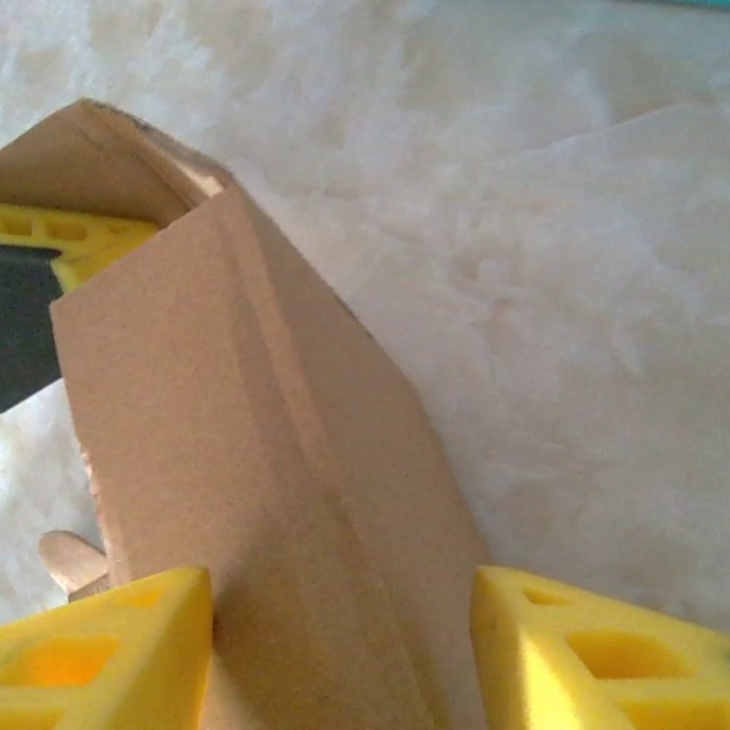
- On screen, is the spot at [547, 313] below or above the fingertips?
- above
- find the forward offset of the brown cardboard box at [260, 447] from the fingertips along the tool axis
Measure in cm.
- 1.4 cm
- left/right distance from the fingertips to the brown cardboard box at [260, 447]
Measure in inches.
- left 0.5 in
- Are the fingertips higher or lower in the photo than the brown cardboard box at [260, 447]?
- lower
